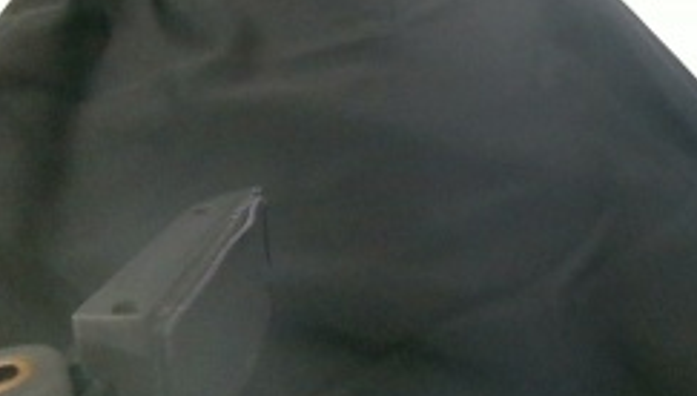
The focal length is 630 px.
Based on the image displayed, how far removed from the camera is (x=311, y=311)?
0.457 ft

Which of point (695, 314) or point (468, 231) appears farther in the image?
point (468, 231)

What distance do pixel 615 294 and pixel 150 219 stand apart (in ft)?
0.400

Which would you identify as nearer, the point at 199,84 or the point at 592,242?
the point at 592,242

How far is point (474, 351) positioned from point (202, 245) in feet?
0.193

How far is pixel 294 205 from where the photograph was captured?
16.6 cm

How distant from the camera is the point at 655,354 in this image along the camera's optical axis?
105 mm

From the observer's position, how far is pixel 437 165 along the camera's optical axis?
15.8 centimetres

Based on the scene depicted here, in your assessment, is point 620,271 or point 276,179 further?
point 276,179

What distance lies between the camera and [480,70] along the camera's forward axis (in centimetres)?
17.2

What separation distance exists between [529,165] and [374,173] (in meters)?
0.040

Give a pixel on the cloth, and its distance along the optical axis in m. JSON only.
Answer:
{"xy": [411, 99], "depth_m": 0.172}

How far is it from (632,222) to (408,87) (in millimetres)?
74

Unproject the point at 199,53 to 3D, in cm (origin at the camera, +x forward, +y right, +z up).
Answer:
(20.7, -4.7, 4.6)

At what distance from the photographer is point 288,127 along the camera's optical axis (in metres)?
0.178

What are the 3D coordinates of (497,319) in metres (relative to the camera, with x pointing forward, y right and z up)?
(0.120, 0.029, -0.024)

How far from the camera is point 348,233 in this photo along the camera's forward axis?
152 mm

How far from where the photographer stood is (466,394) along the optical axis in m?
0.112
